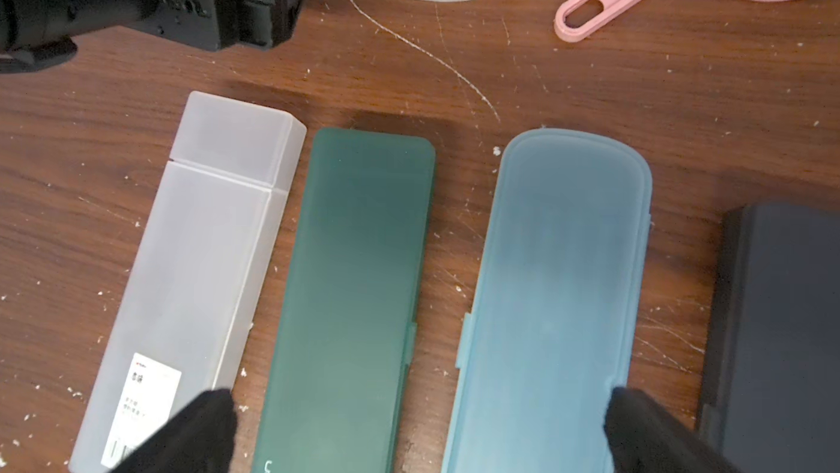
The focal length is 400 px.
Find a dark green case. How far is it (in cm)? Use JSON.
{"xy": [323, 454], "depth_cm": 20.1}
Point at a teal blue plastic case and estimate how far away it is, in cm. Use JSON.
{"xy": [548, 326], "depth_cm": 20.1}
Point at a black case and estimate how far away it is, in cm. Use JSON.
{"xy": [820, 344], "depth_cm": 17.2}
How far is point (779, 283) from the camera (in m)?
0.179
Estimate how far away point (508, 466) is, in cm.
19.1
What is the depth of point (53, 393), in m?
0.264
